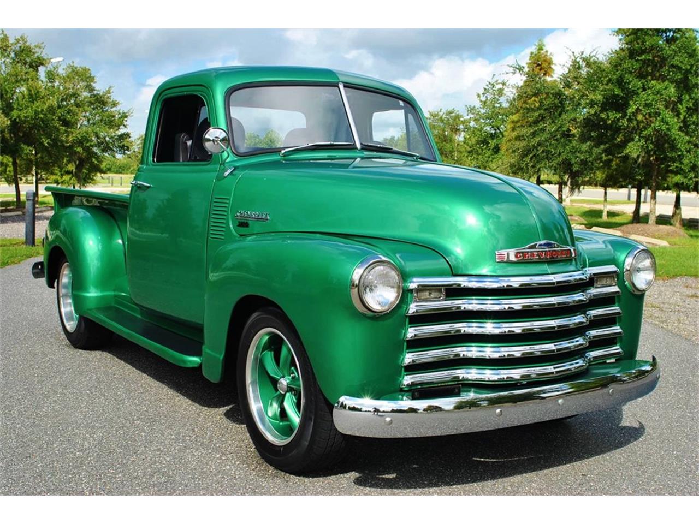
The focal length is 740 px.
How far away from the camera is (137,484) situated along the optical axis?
139 inches

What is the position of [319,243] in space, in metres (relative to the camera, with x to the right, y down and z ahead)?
(-0.14, -0.09, 3.49)

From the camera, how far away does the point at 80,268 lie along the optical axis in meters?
5.90

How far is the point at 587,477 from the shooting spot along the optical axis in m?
3.68

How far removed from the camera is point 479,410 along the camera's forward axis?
3.18 meters

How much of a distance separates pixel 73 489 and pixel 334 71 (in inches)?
118

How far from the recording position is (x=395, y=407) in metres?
3.10

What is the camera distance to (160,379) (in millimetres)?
5402

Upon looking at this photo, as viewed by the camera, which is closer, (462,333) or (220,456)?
(462,333)

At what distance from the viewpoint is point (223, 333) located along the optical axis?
4023 mm

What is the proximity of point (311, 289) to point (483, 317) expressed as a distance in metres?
0.79

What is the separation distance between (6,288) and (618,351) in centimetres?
799

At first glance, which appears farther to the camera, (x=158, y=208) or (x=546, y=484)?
(x=158, y=208)

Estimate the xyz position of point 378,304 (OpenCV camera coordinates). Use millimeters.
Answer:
(124, 185, 3182)

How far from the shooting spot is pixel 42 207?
3025 cm

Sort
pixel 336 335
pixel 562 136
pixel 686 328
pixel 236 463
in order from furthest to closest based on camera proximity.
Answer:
pixel 562 136 > pixel 686 328 > pixel 236 463 > pixel 336 335

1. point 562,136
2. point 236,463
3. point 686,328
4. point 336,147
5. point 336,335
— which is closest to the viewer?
point 336,335

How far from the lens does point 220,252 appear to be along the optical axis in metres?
4.07

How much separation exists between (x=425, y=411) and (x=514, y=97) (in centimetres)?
3024

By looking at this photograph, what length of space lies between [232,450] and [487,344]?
1.56 meters

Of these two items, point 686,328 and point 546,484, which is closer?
point 546,484

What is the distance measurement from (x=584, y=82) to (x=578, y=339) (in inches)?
862

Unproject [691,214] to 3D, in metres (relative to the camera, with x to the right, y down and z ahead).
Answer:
(16.34, -2.26, 35.19)
